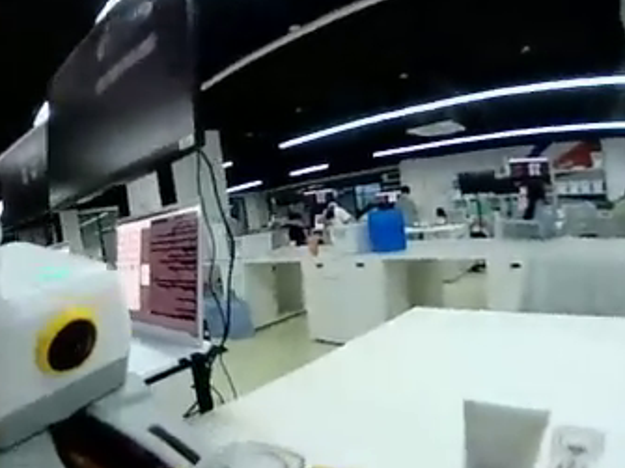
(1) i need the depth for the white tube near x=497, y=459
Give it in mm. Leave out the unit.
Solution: 202
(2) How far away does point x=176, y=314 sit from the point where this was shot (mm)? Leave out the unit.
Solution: 634
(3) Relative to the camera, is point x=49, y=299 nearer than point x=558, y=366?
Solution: yep
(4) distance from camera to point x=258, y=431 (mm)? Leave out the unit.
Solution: 546
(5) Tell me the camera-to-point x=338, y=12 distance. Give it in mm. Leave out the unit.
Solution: 2713
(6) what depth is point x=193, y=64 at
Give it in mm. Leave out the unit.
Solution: 459
